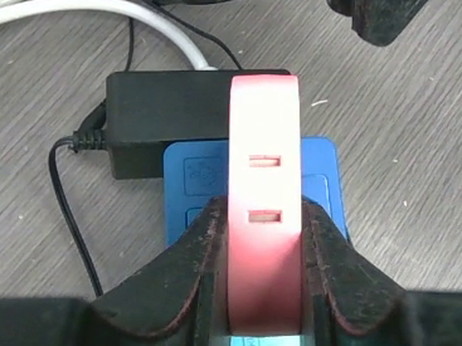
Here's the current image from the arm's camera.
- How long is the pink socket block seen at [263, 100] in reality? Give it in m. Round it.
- 0.06 metres
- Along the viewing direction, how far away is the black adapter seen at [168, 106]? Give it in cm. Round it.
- 20 centimetres
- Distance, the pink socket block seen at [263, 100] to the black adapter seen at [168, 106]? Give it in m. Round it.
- 0.08 metres
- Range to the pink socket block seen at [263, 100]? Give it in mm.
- 129 millimetres
